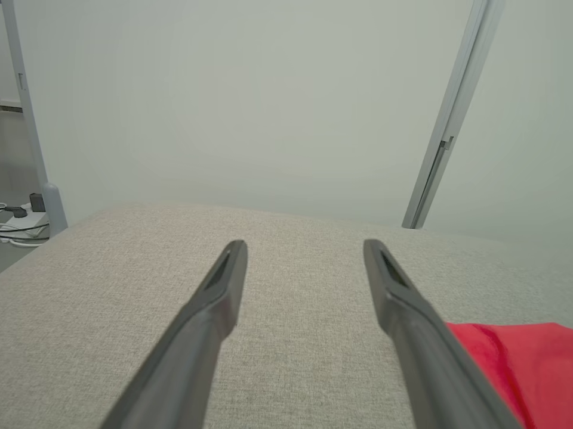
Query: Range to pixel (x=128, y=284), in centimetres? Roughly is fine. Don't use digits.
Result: thirty centimetres
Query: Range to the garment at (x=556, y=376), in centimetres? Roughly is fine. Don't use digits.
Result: twenty centimetres
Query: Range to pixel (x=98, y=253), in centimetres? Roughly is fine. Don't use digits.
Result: thirty-five centimetres
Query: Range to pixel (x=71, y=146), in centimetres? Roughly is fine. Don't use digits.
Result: seventy-six centimetres
